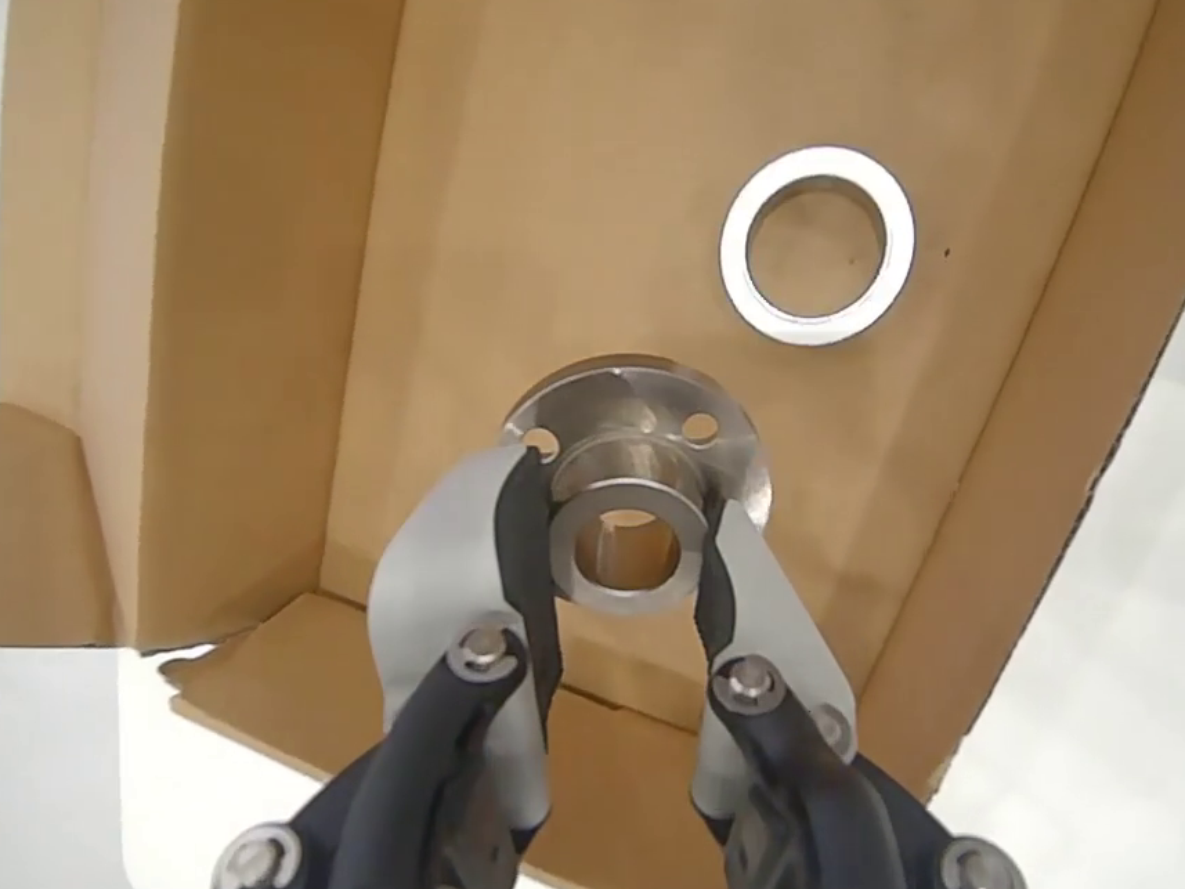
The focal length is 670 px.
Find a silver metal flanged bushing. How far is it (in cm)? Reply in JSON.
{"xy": [806, 169], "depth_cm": 17.0}
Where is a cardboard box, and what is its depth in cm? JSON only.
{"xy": [394, 103], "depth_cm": 20.6}
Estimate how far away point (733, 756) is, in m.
0.085
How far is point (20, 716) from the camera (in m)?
1.489
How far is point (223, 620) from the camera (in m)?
0.230
